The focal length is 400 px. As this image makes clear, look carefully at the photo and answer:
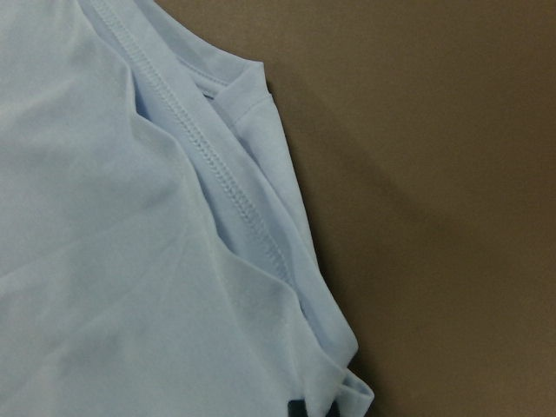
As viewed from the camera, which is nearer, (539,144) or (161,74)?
(539,144)

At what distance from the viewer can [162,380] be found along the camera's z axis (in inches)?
7.64

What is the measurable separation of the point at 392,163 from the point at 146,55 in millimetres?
145

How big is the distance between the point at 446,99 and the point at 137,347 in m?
0.194

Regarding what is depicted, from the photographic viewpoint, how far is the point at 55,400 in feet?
0.679

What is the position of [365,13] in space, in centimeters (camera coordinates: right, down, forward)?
(4.3, -9.6, 19.9)

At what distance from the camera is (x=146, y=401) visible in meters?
0.196

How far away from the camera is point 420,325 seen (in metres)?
0.187

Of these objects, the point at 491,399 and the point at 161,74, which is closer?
the point at 491,399

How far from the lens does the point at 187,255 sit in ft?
0.654

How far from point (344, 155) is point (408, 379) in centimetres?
10.9

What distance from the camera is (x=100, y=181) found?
0.218 meters

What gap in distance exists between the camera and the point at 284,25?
0.205m

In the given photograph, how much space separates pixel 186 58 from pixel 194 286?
12.0 cm

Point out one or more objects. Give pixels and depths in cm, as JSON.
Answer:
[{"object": "cloth", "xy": [104, 216], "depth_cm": 21.8}]

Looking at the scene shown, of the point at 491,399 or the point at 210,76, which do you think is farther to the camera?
the point at 210,76

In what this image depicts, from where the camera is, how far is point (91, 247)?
217mm

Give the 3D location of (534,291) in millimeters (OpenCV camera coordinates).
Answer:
(115, 38, 181)
